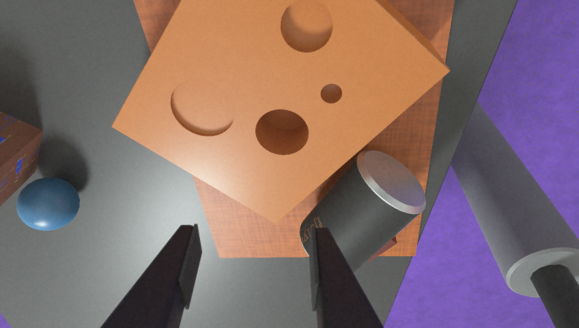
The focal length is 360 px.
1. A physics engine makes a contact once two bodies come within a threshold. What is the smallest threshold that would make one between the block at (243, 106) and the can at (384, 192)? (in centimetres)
1.9
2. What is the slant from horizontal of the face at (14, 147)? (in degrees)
90
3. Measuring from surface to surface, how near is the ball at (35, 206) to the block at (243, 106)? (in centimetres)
14.1
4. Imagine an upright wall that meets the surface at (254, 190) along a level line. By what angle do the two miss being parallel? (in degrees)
90
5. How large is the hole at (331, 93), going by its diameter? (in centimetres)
1.5
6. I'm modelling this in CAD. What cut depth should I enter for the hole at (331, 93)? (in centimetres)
1.0
